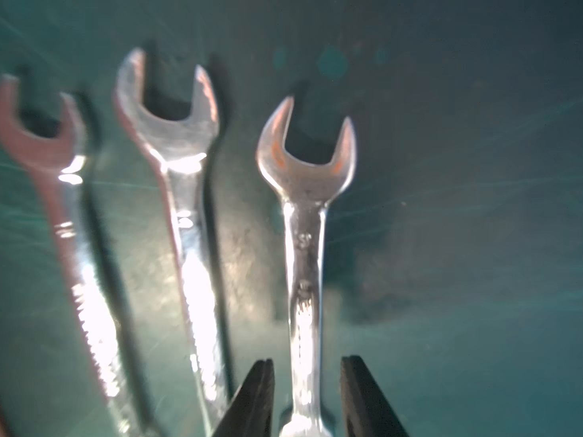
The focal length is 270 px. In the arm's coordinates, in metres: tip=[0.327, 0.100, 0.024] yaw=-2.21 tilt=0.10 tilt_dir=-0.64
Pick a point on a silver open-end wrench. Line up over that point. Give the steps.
Silver open-end wrench: pixel (173, 143)
Where the gripper would land: (301, 359)
Gap right in the picture ≈ -0.038 m
Gap up in the picture ≈ 0.076 m
Picture right, in the arm's axes = (cos(yaw), sin(yaw)) = (cos(-2.21), sin(-2.21)) = (-0.597, -0.803)
Picture up, in the arm's axes = (-sin(yaw), cos(yaw)) = (0.803, -0.597)
Move = gap right × picture right + gap up × picture up = -0.038 × (-0.597, -0.803) + 0.076 × (0.803, -0.597) = (0.084, -0.015) m
New position = tip + move = (0.327, 0.100) + (0.084, -0.015) = (0.411, 0.085) m
Distance to move = √(0.084² + (-0.015)²) = 0.085 m
Already lined up (within 0.02 m)? 0.085 ≥ 0.02, so no
